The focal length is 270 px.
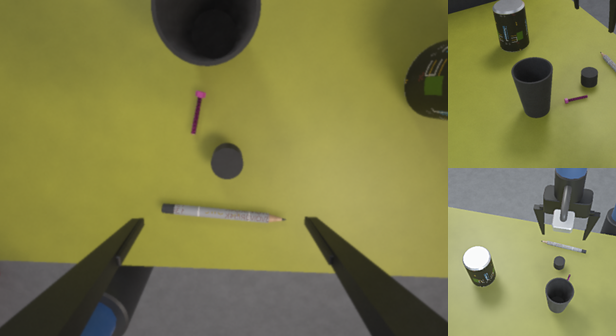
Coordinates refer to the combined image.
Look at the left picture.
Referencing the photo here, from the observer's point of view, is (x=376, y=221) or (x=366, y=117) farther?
(x=376, y=221)

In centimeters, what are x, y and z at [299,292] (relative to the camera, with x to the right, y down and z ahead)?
(41.0, 67.9, 144.3)

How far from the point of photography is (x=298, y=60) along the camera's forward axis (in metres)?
0.269

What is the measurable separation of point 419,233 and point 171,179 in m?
0.304

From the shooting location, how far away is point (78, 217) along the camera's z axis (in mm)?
326

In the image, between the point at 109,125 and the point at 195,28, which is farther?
the point at 109,125

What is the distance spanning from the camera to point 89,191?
12.44 inches

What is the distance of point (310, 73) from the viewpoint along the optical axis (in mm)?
272

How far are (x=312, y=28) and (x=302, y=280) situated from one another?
1.414 metres

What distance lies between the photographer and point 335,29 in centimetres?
26.0

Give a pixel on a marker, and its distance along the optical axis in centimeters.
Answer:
(219, 213), 30.8 centimeters

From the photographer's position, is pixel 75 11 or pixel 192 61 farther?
pixel 75 11

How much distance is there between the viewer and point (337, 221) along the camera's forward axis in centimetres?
31.9

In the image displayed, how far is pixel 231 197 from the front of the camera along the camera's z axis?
1.030ft

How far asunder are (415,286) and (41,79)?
1.804 m

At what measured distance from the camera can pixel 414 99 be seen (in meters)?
0.260

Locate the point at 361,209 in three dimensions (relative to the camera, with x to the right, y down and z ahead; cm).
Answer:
(16.1, 4.9, 31.4)

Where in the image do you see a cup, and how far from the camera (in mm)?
[206, 21], 257 mm

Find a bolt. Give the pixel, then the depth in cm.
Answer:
[198, 110], 27.9 cm

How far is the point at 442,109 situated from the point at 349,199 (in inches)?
4.96

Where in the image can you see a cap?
[227,161]
